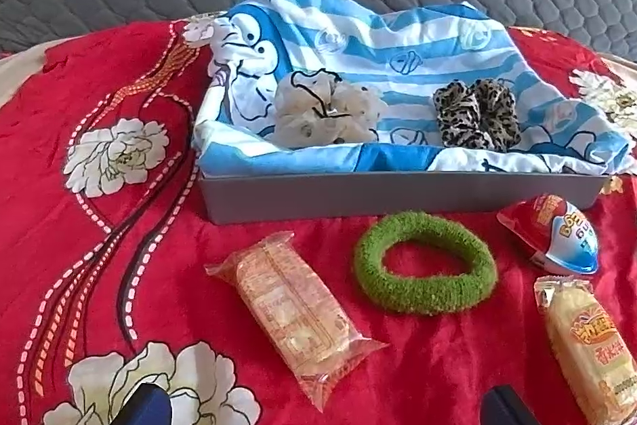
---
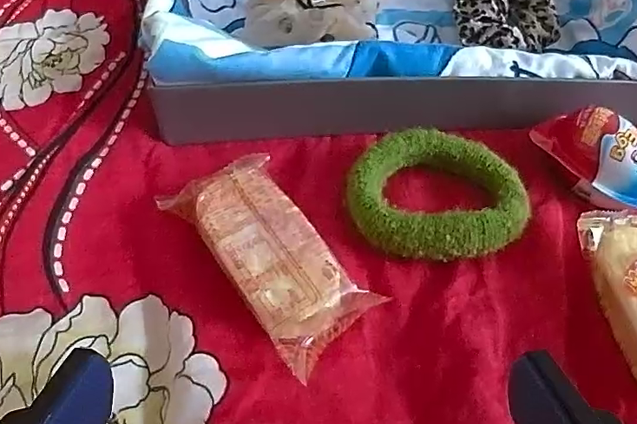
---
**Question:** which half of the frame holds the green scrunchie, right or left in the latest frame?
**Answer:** right

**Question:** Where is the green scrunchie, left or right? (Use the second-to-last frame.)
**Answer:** right

